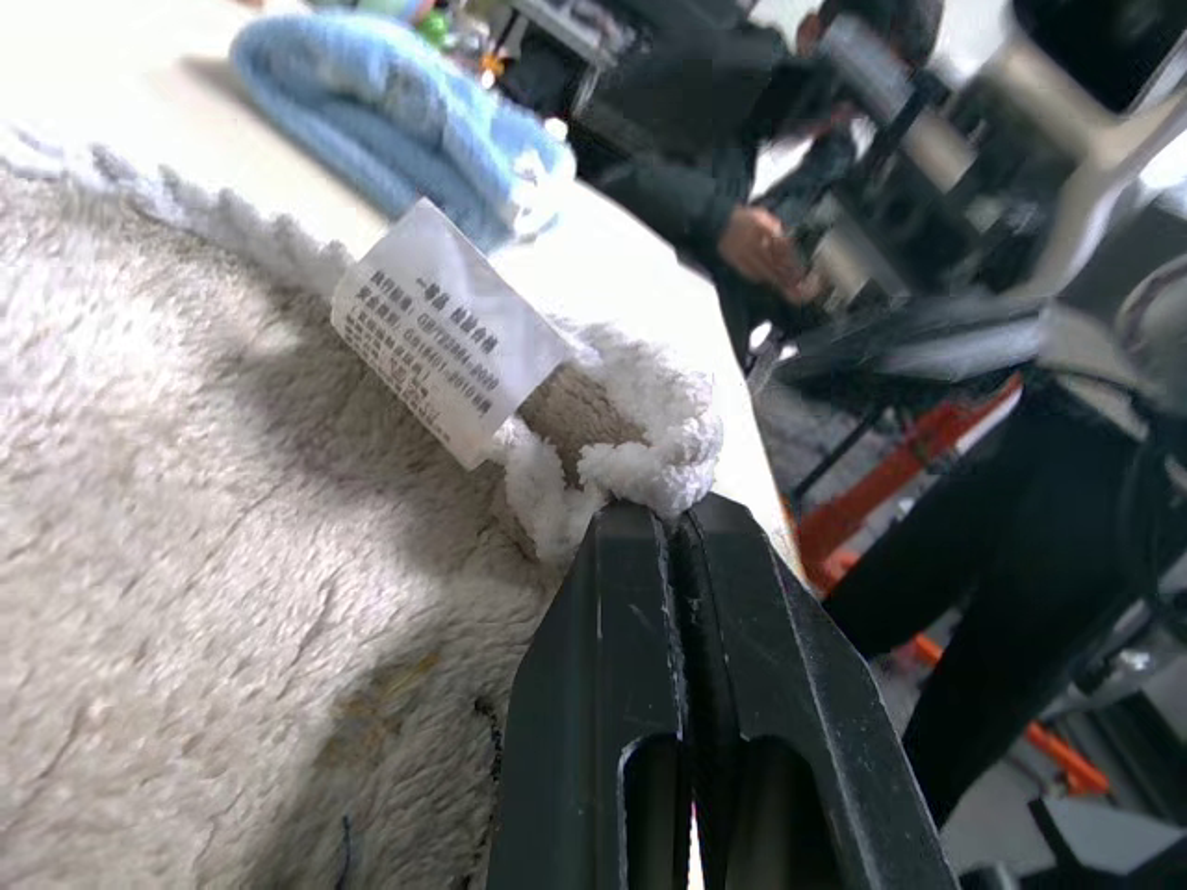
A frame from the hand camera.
i need to know: does the white care tag go farther from the camera or closer to the camera when it's moved to the towel @ (347, 82)? -> Farther.
To get the towel @ (347, 82) to the white care tag, which way does it have to go in the frame: down or up? -> Down.
Is the white care tag too wide to be grasped by fingers that can open only to 0.013 m? (Y/N) -> Y.
